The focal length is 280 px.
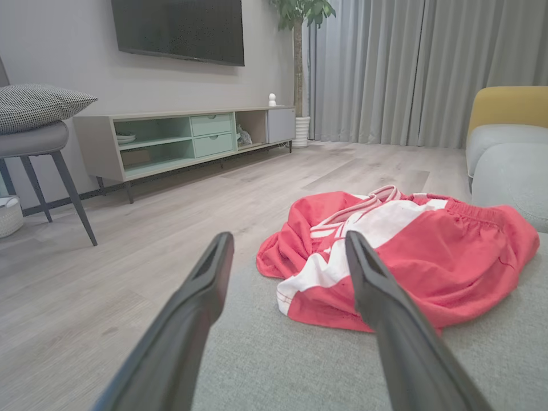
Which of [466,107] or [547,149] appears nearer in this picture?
[547,149]

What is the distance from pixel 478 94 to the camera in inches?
99.04

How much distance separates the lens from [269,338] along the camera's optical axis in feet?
0.807

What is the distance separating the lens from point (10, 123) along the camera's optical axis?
933 mm

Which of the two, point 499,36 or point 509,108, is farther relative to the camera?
point 499,36

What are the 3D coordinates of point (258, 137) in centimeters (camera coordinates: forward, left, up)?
(282.0, 14.6, 67.3)

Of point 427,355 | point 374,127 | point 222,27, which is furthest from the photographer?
point 374,127

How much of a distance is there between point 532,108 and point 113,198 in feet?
10.748

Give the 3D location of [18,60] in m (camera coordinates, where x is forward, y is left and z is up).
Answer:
(1.444, 1.305, 0.741)

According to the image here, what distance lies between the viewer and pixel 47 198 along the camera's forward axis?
1677 millimetres

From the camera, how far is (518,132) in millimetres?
1710

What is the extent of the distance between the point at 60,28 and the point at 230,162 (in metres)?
1.512

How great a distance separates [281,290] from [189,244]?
1.024 meters

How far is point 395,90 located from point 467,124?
36.53 inches

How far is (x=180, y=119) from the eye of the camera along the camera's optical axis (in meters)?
2.020

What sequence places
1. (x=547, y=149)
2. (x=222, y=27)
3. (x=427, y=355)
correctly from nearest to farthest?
1. (x=427, y=355)
2. (x=547, y=149)
3. (x=222, y=27)

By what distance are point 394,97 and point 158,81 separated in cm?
271.3

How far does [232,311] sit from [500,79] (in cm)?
380.9

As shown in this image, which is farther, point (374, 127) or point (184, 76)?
point (374, 127)

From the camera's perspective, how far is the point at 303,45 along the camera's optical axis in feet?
12.592

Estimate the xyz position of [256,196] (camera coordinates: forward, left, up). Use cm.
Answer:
(180.0, 11.2, 5.9)

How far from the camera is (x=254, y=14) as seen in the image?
2.853 m

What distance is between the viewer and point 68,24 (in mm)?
1598
